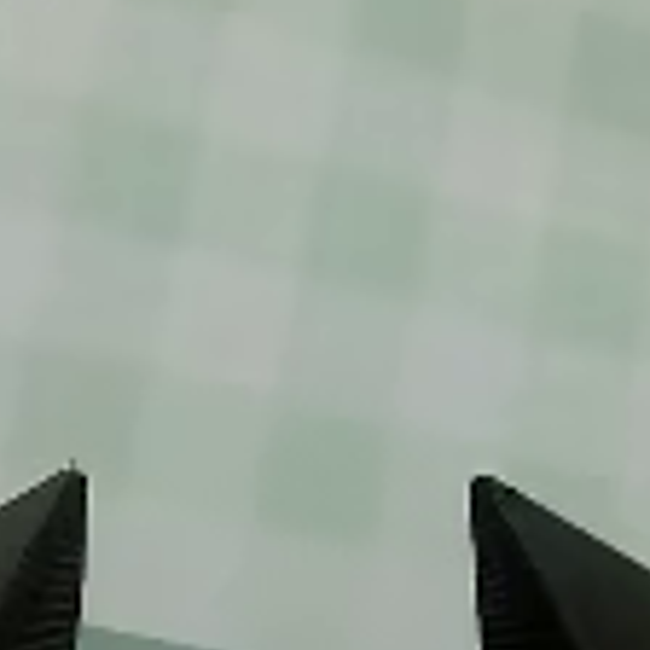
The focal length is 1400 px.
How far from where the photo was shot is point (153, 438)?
16.81 inches

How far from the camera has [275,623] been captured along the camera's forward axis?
0.424 metres

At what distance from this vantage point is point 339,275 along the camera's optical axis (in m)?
0.449

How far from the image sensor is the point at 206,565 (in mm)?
423

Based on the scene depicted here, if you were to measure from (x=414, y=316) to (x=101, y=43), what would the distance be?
0.439 ft

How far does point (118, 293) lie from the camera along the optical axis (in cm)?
43.3

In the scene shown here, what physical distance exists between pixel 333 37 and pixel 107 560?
0.186 meters

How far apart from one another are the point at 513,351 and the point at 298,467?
8.1 cm

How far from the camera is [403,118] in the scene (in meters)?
0.464

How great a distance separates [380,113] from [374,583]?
0.153 m

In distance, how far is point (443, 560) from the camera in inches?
17.28

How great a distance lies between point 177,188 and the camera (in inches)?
17.45

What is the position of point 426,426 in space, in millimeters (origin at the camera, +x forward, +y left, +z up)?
(446, -32, -32)

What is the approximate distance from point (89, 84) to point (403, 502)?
0.544 ft

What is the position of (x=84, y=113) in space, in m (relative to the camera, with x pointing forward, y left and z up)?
(0.442, 0.076, 0.067)

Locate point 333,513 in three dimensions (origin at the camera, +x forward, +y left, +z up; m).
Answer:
(0.434, -0.003, -0.059)

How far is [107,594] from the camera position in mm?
415
